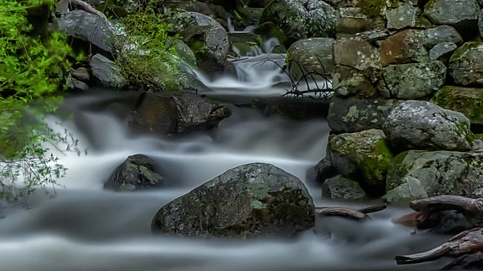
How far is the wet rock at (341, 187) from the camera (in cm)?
706.2
